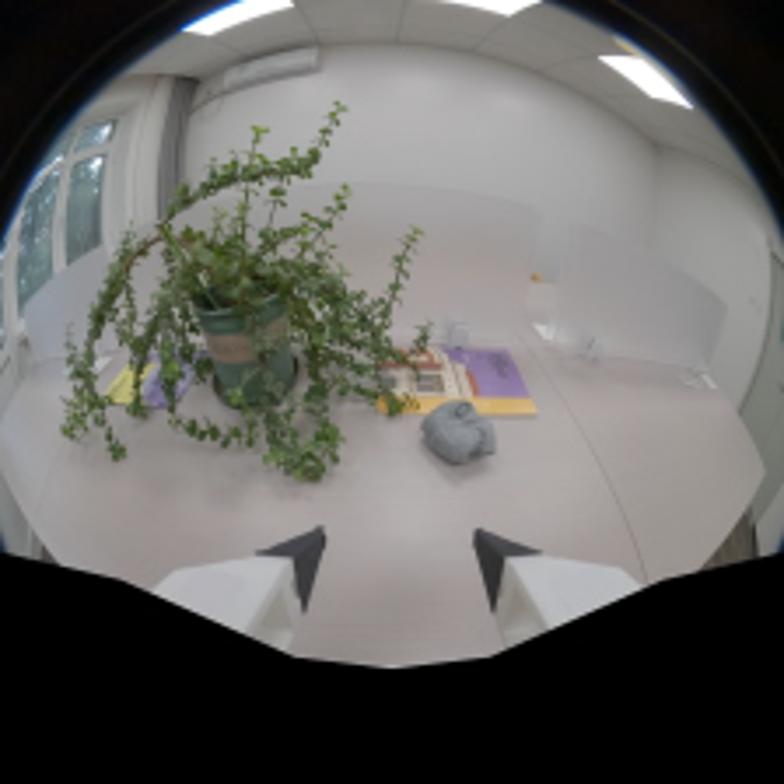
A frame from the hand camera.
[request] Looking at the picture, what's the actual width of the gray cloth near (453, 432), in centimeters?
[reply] A gripper closing on the gray cloth near (453, 432) needs an opening of about 8.5 centimeters.
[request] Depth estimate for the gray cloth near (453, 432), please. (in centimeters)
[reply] From the lens, the gray cloth near (453, 432) is about 36.4 centimeters away.
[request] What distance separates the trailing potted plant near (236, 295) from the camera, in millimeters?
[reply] The trailing potted plant near (236, 295) lies at roughly 297 millimeters from the camera.
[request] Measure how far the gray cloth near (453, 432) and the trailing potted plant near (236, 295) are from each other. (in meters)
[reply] The trailing potted plant near (236, 295) lies at a distance from the gray cloth near (453, 432) of about 0.300 meters.
